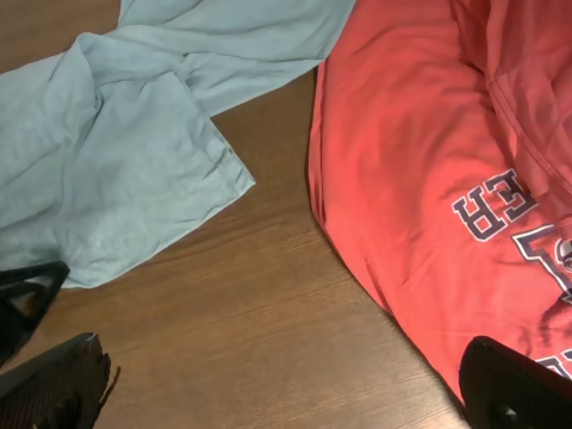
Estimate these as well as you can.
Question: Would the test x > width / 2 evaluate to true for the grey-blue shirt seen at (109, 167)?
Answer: No.

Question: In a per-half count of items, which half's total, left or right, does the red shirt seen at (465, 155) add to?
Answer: Right.

